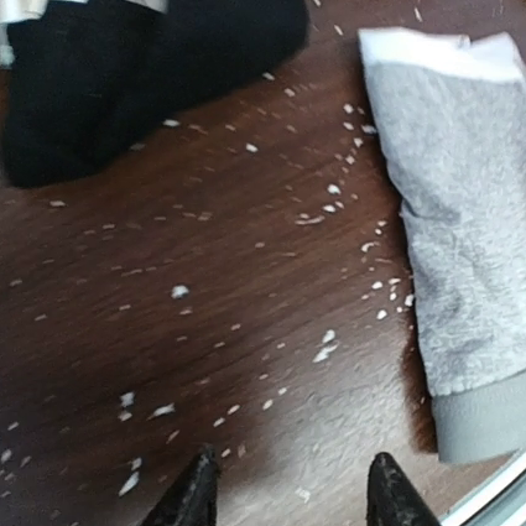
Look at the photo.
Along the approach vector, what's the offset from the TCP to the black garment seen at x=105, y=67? Roughly 11.0 centimetres.
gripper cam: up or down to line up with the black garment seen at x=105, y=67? Up.
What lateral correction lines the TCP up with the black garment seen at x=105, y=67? Around 8.0 centimetres to the left.
